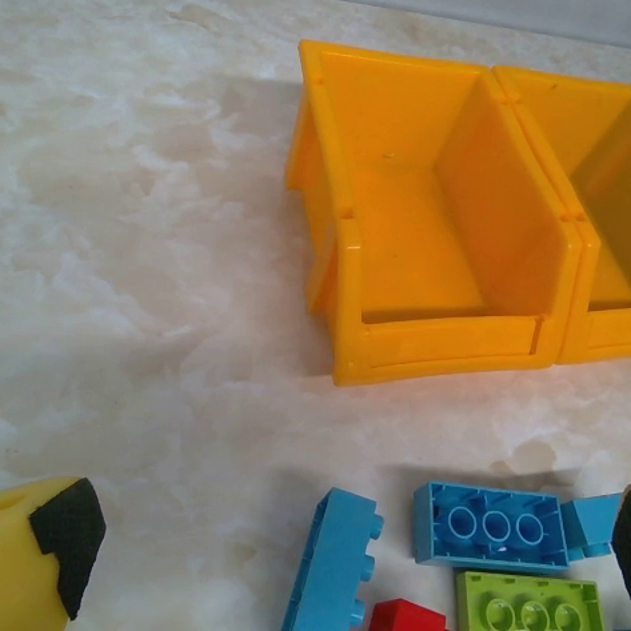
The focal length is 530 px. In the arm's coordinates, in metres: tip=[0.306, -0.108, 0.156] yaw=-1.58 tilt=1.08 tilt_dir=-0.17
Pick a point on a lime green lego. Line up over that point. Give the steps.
Lime green lego: at (495, 600)
Going straight down, the gripper lands at: (252, 597)
Gap right in the image ≈ 0.100 m
Gap up in the image ≈ 0.000 m
Image right, in the arm's axes = (cos(yaw), sin(yaw)) = (cos(-1.58), sin(-1.58)) = (-0.009, -1.000)
Image up, in the arm's axes = (-sin(yaw), cos(yaw)) = (1.000, -0.009)
Move = gap right · image right + gap up · image up = 0.100 · (-0.009, -1.000) + 0.000 · (1.000, -0.009) = (-0.001, -0.100) m
New position = tip + move = (0.306, -0.108) + (-0.001, -0.100) = (0.305, -0.208) m
Length of the move = √((-0.001)² + (-0.100)²) = 0.100 m
Lined up before the move (within 0.02 m)? 0.100 ≥ 0.02, so no
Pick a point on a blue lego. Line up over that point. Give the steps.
Blue lego: at (468, 527)
Going straight down, the gripper lands at: (252, 597)
Gap right in the image ≈ 0.088 m
Gap up in the image ≈ 0.028 m
Image right, in the arm's axes = (cos(yaw), sin(yaw)) = (cos(-1.58), sin(-1.58)) = (-0.009, -1.000)
Image up, in the arm's axes = (-sin(yaw), cos(yaw)) = (1.000, -0.009)
Move = gap right · image right + gap up · image up = 0.088 · (-0.009, -1.000) + 0.028 · (1.000, -0.009) = (0.027, -0.088) m
New position = tip + move = (0.306, -0.108) + (0.027, -0.088) = (0.333, -0.196) m
Length of the move = √(0.027² + (-0.088)²) = 0.092 m
Lined up before the move (within 0.02 m)? 0.092 ≥ 0.02, so no
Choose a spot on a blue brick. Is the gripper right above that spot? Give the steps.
Blue brick: at (587, 518)
Going straight down, the gripper lands at: (252, 597)
Gap right in the image ≈ 0.139 m
Gap up in the image ≈ 0.031 m
Image right, in the arm's axes = (cos(yaw), sin(yaw)) = (cos(-1.58), sin(-1.58)) = (-0.009, -1.000)
Image up, in the arm's axes = (-sin(yaw), cos(yaw)) = (1.000, -0.009)
Move = gap right · image right + gap up · image up = 0.139 · (-0.009, -1.000) + 0.031 · (1.000, -0.009) = (0.030, -0.139) m
New position = tip + move = (0.306, -0.108) + (0.030, -0.139) = (0.336, -0.247) m
Length of the move = √(0.030² + (-0.139)²) = 0.142 m
Lined up (within 0.02 m)? 0.142 ≥ 0.02, so no
